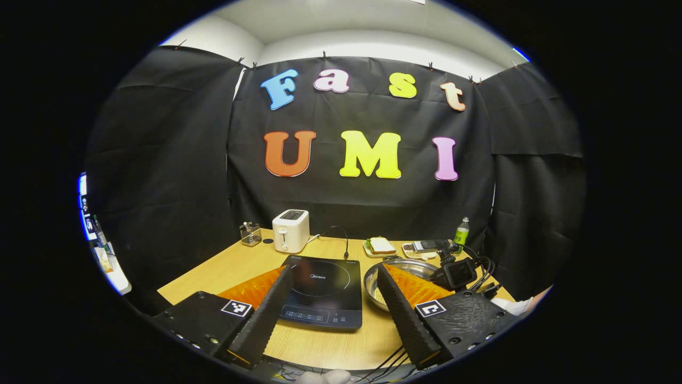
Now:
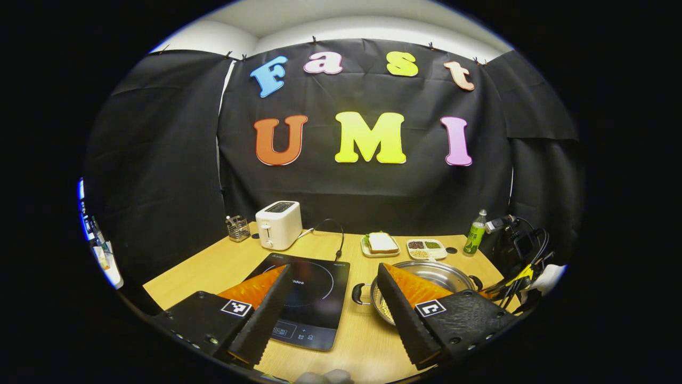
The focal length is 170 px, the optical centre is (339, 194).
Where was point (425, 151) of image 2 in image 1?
[417, 168]
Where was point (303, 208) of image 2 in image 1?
[311, 216]
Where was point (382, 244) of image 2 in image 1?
[383, 246]
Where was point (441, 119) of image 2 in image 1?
[433, 139]
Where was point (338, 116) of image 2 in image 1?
[343, 134]
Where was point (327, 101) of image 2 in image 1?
[334, 118]
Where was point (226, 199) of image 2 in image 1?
[232, 206]
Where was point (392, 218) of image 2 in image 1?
[388, 226]
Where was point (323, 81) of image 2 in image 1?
[331, 99]
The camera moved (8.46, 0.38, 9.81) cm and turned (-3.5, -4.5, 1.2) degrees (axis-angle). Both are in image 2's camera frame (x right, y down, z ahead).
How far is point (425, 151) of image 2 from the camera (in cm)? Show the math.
Same point in image 1: (417, 168)
Lens distortion: too large to triangulate
Depth by eye ~ 68.9 cm
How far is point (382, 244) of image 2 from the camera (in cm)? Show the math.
Same point in image 1: (383, 246)
Lens distortion: too large to triangulate
Depth by eye ~ 56.7 cm
